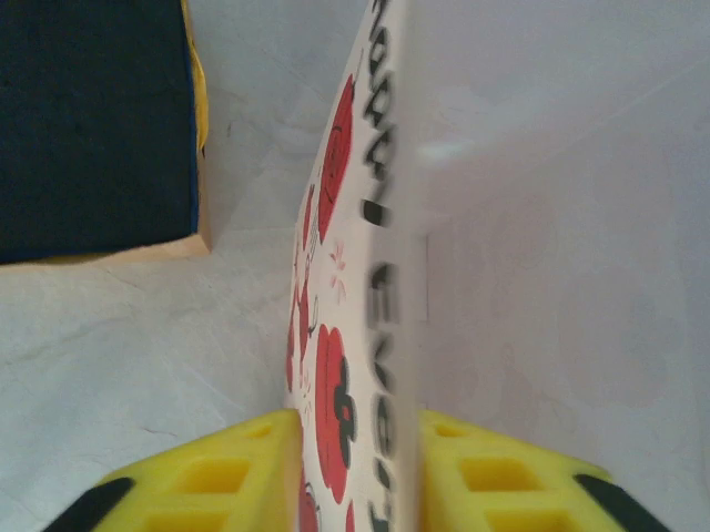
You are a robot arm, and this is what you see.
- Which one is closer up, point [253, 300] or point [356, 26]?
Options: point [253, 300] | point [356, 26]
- point [253, 300]
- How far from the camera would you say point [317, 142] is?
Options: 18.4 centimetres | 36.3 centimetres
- 36.3 centimetres
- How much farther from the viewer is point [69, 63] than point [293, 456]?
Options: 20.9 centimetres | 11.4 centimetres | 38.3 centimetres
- 20.9 centimetres
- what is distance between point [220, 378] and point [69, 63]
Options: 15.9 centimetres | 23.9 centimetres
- 23.9 centimetres
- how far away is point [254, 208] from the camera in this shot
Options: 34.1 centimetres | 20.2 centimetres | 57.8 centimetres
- 34.1 centimetres
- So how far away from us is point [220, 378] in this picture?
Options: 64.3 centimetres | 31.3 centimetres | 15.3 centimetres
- 31.3 centimetres
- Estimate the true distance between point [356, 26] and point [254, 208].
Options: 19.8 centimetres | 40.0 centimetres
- 19.8 centimetres
